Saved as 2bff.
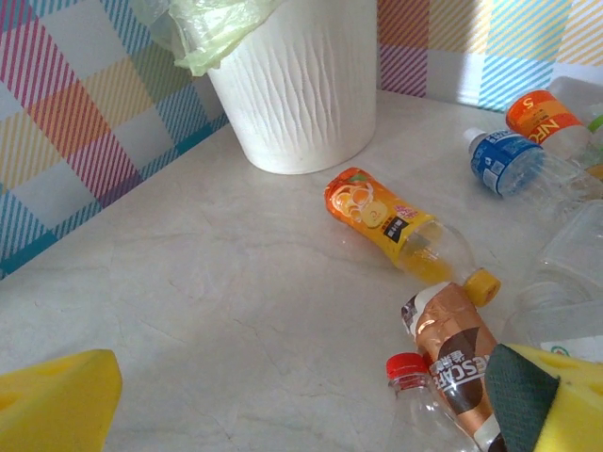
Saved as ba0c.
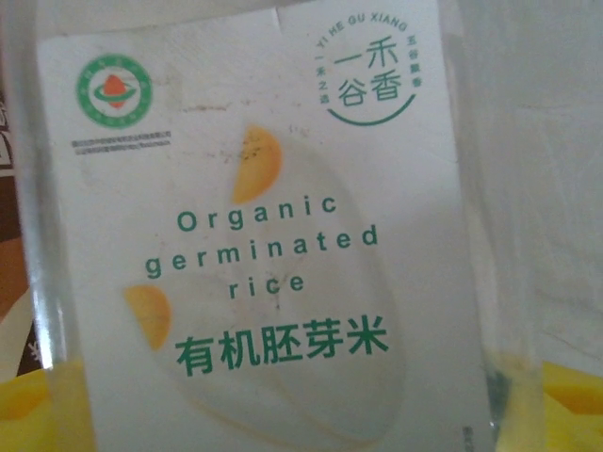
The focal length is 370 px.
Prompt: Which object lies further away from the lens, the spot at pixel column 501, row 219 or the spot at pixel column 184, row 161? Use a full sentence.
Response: When the spot at pixel column 501, row 219 and the spot at pixel column 184, row 161 are compared by camera distance, the farther is the spot at pixel column 501, row 219.

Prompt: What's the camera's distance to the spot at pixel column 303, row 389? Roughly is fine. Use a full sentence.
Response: The range from the camera to the spot at pixel column 303, row 389 is 6 cm.

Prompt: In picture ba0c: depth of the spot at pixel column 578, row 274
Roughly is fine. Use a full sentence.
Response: Measured from the camera, the spot at pixel column 578, row 274 is 11 cm away.

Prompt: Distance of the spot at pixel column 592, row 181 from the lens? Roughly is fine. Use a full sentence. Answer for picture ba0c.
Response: By my estimate, the spot at pixel column 592, row 181 is 11 cm from the camera.

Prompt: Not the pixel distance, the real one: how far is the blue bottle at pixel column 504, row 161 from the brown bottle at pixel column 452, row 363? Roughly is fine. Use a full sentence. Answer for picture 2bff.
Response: The blue bottle at pixel column 504, row 161 and the brown bottle at pixel column 452, row 363 sit about 24 cm from each other.

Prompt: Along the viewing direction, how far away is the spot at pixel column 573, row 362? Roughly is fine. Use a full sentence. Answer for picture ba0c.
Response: The scene depth at the spot at pixel column 573, row 362 is 12 cm.

